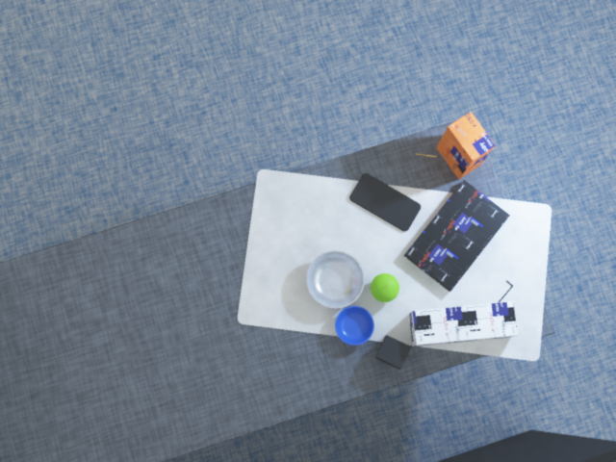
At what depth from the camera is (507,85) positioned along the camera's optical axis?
280.0cm

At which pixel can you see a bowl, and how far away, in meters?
(335, 279), 2.074 meters

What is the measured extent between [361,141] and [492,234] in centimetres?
78.4

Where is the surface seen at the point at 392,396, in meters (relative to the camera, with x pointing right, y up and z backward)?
(0.239, -0.469, -2.633)

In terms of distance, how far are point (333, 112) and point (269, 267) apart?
0.841 metres

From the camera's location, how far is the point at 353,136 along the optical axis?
2.768 metres

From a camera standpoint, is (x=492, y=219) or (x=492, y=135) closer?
(x=492, y=219)

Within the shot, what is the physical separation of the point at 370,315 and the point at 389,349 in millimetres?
89

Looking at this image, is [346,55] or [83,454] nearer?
[83,454]

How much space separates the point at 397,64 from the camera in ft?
9.217

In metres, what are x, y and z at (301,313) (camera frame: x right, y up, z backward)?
(-0.014, -0.183, -2.064)

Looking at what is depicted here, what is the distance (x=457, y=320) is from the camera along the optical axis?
199.3 cm

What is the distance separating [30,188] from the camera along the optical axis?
2733mm

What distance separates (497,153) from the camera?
2.762 metres

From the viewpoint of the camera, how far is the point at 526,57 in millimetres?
2816

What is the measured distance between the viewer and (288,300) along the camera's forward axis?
2.068 m

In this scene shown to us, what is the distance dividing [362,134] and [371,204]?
2.321 feet

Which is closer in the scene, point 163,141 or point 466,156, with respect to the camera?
point 466,156
